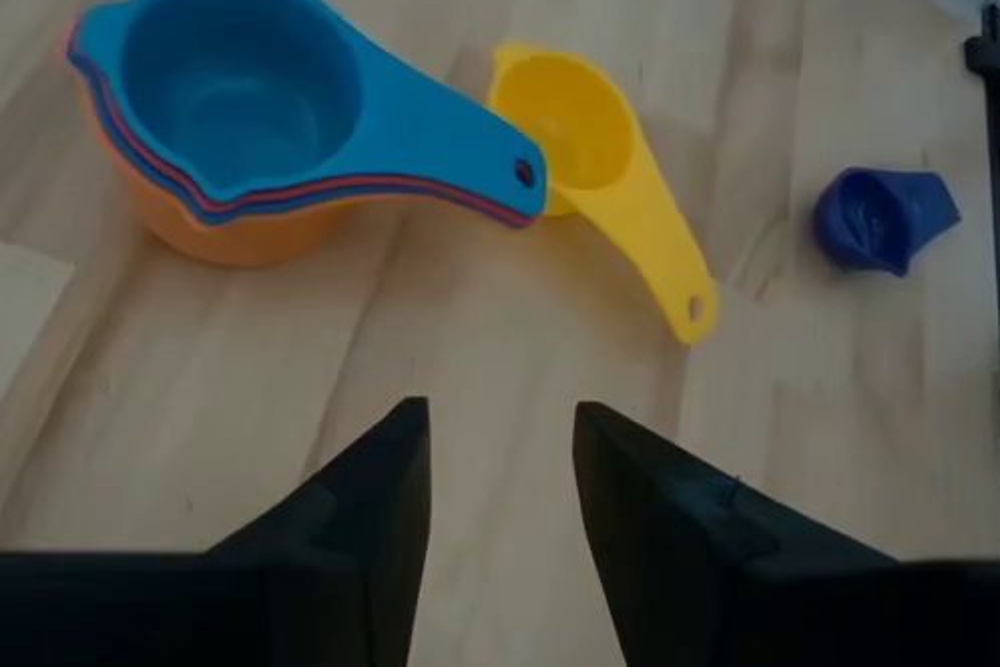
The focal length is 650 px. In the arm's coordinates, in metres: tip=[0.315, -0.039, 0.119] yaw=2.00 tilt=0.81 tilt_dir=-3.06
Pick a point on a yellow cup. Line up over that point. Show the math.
Yellow cup: at (581, 141)
Spot straight below the gripper: (360, 518)
Error right in the picture: about 0.082 m
Error up in the picture: about 0.158 m
Picture right, in the arm's axes = (cos(yaw), sin(yaw)) = (cos(2.00), sin(2.00)) = (-0.416, 0.909)
Picture up, in the arm's axes = (-sin(yaw), cos(yaw)) = (-0.909, -0.416)
Move = error right * picture right + error up * picture up = 0.082 * (-0.416, 0.909) + 0.158 * (-0.909, -0.416) = (-0.178, 0.009) m
New position = tip + move = (0.315, -0.039) + (-0.178, 0.009) = (0.137, -0.030) m
Length of the move = sqrt((-0.178)^2 + 0.009^2) = 0.178 m
Lined up before moving (within 0.02 m)? 0.178 >= 0.02, so no
